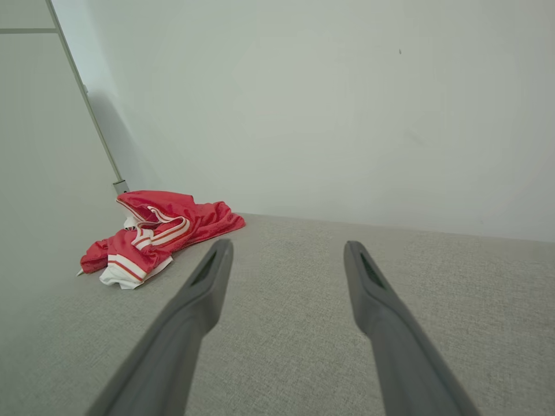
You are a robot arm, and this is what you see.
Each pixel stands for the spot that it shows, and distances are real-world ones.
The vector from the spot at pixel column 250, row 379 to the spot at pixel column 140, row 178 has a length of 122.7cm.
Measured from the camera, the spot at pixel column 54, row 182 is 96.1cm away.
Relative to the camera, the spot at pixel column 424, row 277 sits at a depth of 26.9cm.
